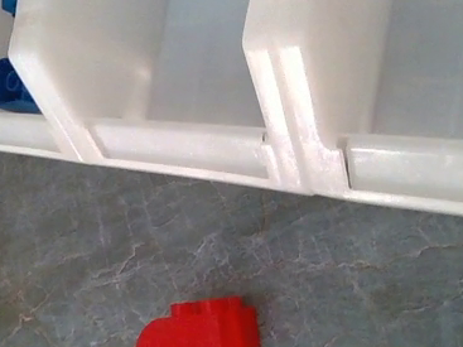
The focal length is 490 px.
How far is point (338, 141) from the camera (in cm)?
16.0
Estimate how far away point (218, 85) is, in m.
0.244
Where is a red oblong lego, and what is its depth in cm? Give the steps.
Pixel: (210, 329)
Endpoints: (138, 340), (256, 325)
Size in the image = sqrt((256 - 138)^2 + (340 - 325)^2) = 119 px
Actual size ≈ 5.3 cm
Depth = focal length * actual size / size in the image = 490 * 5.3 / 119 = 21.8 cm
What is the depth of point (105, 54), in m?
0.238
